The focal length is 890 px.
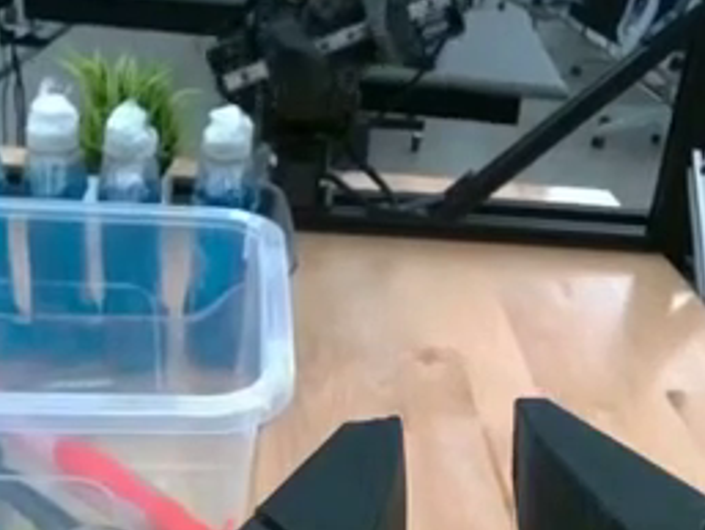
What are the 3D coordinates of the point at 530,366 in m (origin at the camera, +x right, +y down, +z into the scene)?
(0.129, 0.074, 0.642)

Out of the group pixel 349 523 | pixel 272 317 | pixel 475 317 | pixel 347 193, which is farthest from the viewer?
pixel 347 193

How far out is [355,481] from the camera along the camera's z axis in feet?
0.27

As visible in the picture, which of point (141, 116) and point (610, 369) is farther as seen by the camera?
point (610, 369)

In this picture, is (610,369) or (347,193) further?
(347,193)

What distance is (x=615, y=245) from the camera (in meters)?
0.86

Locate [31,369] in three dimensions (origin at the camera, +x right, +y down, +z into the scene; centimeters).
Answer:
(-17.3, 5.6, 48.1)

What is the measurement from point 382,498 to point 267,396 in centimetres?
23.8

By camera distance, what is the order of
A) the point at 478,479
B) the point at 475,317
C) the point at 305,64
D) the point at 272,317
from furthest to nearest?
1. the point at 475,317
2. the point at 305,64
3. the point at 478,479
4. the point at 272,317

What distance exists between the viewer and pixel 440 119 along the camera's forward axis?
3.956 ft

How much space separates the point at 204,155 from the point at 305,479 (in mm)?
494

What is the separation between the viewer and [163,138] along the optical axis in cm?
72.7

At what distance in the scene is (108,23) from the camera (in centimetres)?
120.6

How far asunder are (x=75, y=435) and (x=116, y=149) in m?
0.27

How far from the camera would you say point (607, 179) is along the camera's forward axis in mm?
3667

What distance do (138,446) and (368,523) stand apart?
0.26 metres

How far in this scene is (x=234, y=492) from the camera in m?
0.33

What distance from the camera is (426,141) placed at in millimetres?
1213

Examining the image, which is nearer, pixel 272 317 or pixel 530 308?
pixel 272 317

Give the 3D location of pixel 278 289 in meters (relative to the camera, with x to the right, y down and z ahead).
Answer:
(-0.032, 0.011, 0.383)

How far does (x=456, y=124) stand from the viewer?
1.21 m

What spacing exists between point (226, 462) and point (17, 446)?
2.85 inches

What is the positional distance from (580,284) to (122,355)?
0.44 metres
